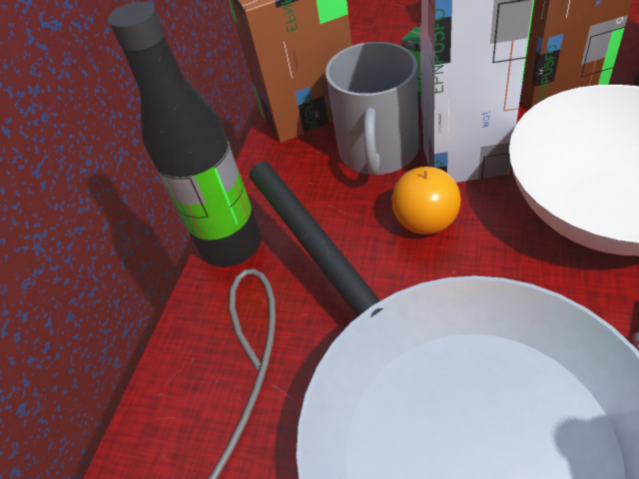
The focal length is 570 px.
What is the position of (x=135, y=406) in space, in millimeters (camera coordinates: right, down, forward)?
(-142, 130, 453)

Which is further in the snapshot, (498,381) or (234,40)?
(234,40)

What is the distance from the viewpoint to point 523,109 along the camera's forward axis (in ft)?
1.988

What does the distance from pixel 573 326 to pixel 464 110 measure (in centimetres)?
20.3

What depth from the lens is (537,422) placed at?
0.390m

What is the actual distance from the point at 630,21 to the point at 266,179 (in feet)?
1.703

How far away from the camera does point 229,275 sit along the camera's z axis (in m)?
0.521

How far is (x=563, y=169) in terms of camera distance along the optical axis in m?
0.531

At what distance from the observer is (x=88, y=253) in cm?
68.9

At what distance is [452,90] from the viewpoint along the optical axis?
0.468 metres

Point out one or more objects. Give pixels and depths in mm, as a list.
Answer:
- bowl [631,169]: 521 mm
- mug [375,109]: 513 mm
- bottle [187,143]: 420 mm

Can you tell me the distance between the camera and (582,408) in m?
0.390

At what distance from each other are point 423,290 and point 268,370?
0.454 feet

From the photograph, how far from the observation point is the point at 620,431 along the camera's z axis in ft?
1.222

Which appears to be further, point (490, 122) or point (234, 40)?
point (234, 40)

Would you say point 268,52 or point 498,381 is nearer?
point 498,381

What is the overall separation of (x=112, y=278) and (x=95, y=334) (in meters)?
0.071

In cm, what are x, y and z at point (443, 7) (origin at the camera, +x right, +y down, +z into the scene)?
(9.1, -17.0, 41.2)
